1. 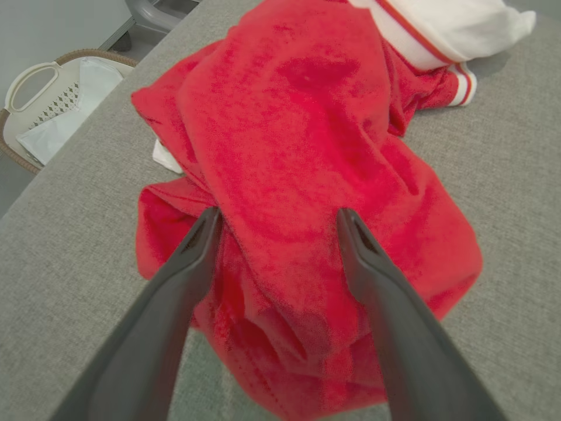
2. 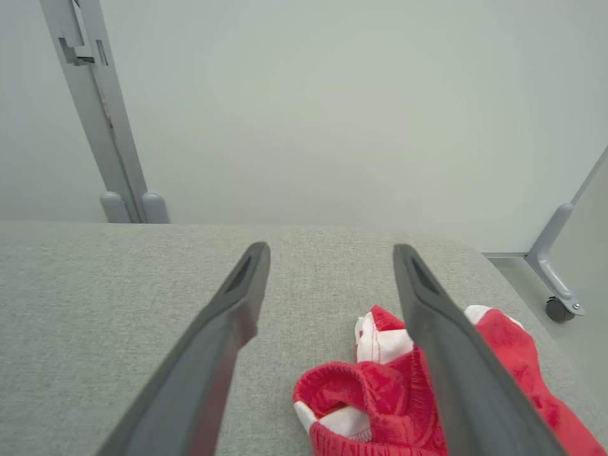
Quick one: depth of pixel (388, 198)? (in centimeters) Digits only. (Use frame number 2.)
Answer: 67.3
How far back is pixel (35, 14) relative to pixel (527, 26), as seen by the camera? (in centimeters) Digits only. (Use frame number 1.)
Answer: 27.3
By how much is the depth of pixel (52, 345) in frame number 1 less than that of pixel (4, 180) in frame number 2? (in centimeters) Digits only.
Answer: 46.2
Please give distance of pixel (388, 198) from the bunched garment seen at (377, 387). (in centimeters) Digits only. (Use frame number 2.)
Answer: 53.3
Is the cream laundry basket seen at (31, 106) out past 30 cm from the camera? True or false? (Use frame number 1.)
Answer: True.
